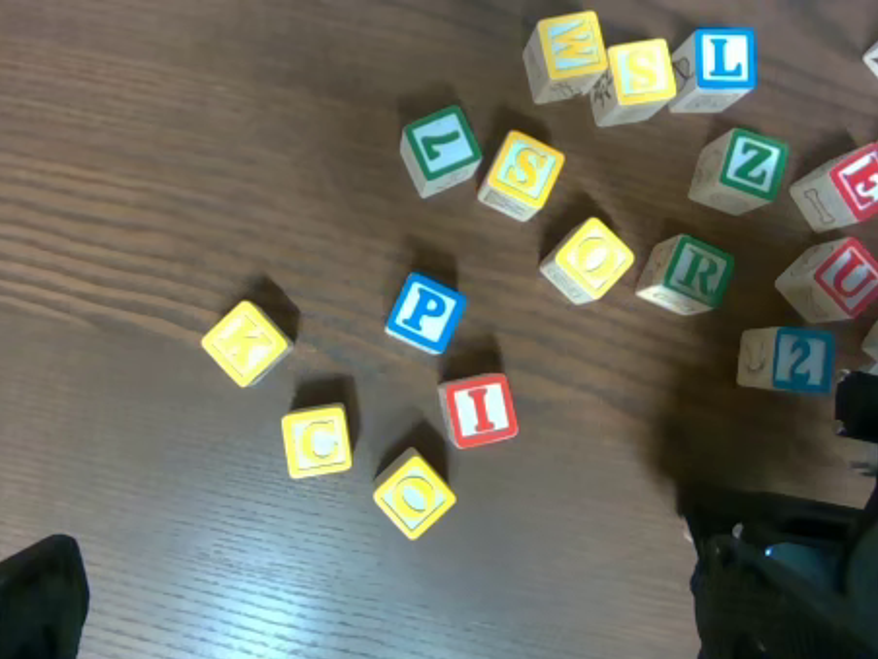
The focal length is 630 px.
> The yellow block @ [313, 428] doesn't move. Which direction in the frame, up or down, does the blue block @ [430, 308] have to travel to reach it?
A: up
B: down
B
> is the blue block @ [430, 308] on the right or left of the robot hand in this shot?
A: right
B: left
A
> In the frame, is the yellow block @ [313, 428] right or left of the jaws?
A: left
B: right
A
